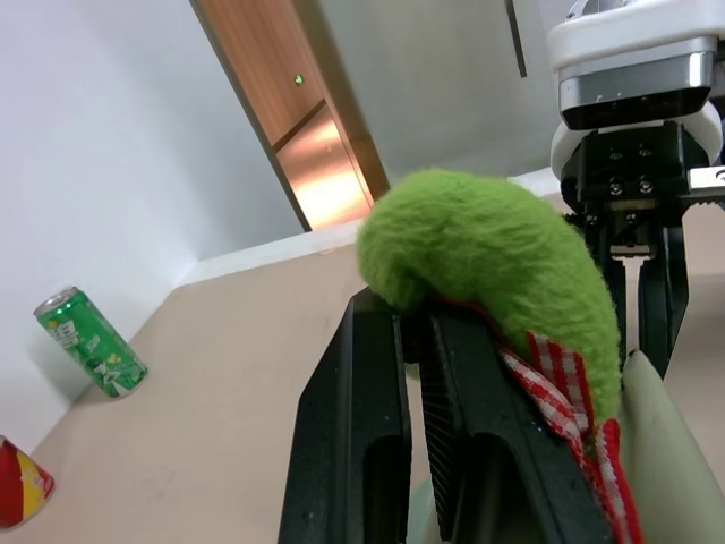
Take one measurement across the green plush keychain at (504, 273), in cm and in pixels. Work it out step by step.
True span: about 4.6 cm
Endpoints: (378, 202), (619, 338)
Span in pixels = sqrt((619 - 378)^2 + (338 - 202)^2) = 277 px
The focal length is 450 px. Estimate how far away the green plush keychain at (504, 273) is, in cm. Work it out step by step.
Depth = focal length * true span / span in pixels = 450 * 4.6 / 277 = 7.5 cm
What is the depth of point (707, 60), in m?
0.14
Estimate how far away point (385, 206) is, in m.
0.08
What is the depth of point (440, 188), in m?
0.07
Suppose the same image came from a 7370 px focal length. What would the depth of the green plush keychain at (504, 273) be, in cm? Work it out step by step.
Depth = focal length * true span / span in pixels = 7370 * 4.6 / 277 = 122.4 cm
